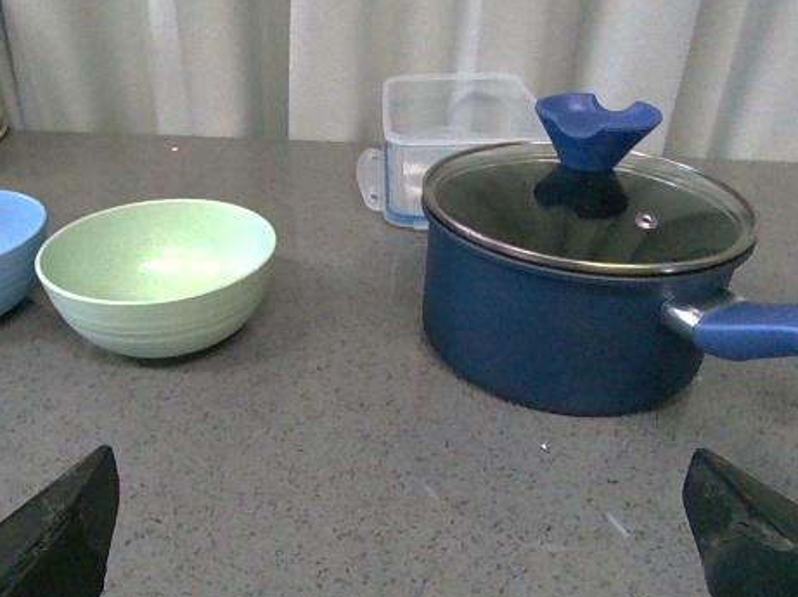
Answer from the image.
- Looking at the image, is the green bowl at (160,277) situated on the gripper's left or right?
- left
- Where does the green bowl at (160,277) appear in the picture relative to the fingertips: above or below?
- above
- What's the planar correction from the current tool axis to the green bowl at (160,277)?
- left 11.9 cm; down 13.4 cm
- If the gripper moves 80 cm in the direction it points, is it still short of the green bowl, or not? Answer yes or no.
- no
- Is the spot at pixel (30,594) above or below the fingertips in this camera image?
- below
